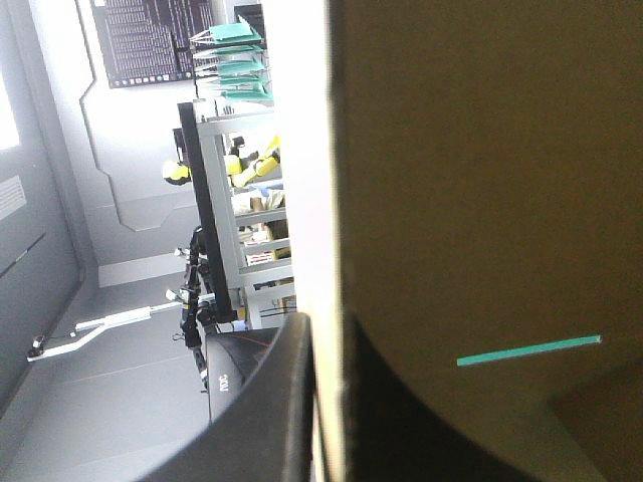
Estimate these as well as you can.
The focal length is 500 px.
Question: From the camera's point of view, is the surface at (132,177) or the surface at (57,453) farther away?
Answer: surface at (132,177)

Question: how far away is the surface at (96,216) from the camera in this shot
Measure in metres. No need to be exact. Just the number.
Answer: 4.2

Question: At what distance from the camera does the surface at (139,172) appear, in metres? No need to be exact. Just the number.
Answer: 4.2

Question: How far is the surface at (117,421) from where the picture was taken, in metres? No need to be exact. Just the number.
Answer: 3.3

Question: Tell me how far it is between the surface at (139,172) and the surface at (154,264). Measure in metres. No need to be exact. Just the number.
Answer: 0.8

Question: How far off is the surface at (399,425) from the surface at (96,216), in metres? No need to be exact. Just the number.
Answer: 4.6

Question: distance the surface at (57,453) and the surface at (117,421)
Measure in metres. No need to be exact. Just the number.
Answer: 0.4

